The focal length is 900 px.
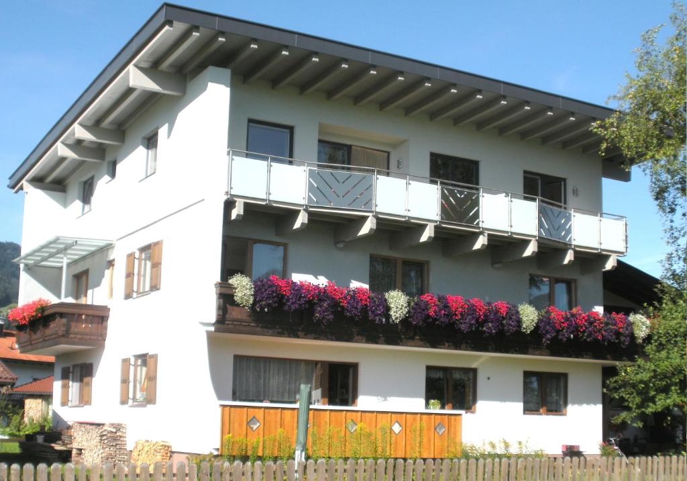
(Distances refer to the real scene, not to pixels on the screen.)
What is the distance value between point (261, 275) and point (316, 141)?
367cm

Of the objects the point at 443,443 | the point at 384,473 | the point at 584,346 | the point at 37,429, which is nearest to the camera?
the point at 384,473

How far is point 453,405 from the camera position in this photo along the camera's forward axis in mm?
23297

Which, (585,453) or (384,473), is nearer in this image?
(384,473)

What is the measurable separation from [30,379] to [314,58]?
127 ft

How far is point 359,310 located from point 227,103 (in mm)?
5579

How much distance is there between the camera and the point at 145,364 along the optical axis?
2275cm

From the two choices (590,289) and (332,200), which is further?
(590,289)

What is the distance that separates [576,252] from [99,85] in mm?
13865

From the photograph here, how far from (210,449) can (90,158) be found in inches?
475

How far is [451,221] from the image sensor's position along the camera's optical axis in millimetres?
22516

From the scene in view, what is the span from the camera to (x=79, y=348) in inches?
1080

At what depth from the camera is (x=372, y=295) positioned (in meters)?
20.9

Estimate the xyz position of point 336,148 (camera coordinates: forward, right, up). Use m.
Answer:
(23.41, -0.18, 2.41)

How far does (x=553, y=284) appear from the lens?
26109 mm

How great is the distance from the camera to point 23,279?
104 ft

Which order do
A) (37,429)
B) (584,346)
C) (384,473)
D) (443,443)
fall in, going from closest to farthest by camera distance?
(384,473)
(443,443)
(584,346)
(37,429)

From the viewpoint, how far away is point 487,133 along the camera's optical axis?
2542 cm

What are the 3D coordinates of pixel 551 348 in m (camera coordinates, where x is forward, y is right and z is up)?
(23.72, 5.49, -2.87)

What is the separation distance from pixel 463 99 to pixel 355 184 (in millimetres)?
4231

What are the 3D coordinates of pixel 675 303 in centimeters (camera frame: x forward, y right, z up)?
(2211, 820, -155)

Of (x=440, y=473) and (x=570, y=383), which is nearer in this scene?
(x=440, y=473)

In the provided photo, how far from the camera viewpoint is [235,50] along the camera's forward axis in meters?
20.7
